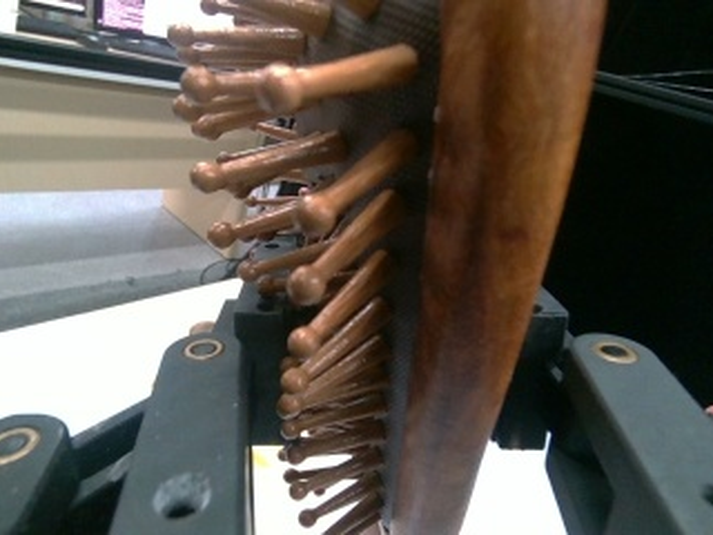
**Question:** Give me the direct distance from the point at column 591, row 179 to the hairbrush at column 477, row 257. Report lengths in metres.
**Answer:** Approximately 1.201 metres.

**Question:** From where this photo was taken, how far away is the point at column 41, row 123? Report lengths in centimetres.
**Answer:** 127.8 centimetres, roughly.

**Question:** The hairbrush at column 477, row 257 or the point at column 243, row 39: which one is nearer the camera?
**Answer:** The hairbrush at column 477, row 257, I think.

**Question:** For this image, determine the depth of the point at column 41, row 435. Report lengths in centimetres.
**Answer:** The camera is 5.8 centimetres from the point at column 41, row 435.

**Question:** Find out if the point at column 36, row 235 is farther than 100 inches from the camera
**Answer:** Nope.

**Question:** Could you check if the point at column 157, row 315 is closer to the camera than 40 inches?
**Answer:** Yep.

